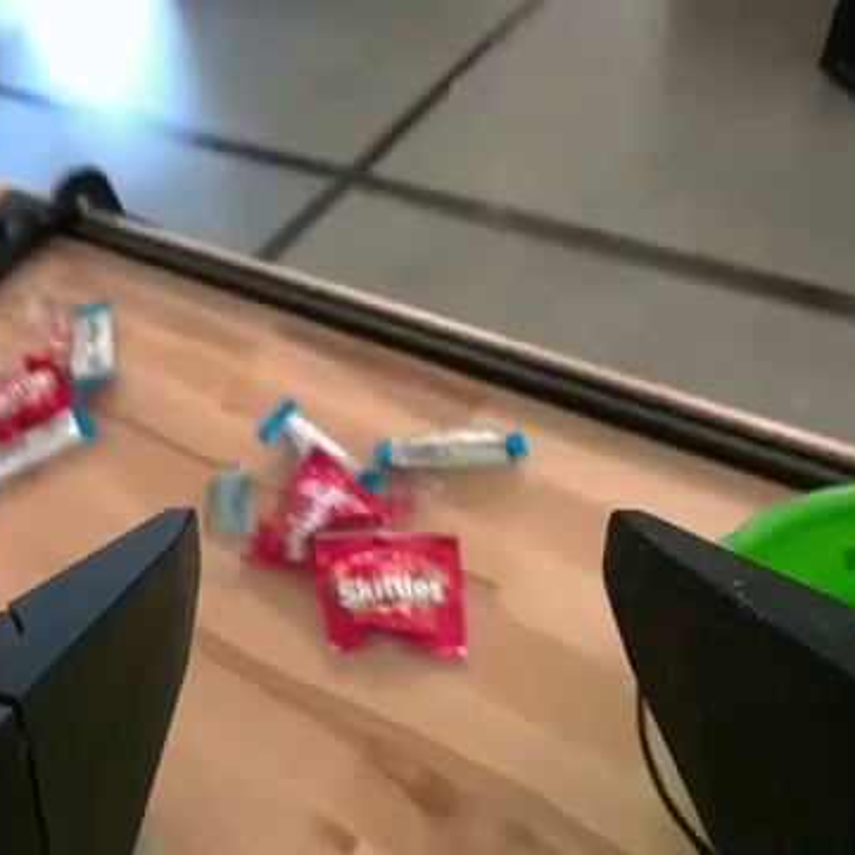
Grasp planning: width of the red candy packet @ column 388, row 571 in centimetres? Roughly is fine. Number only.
8
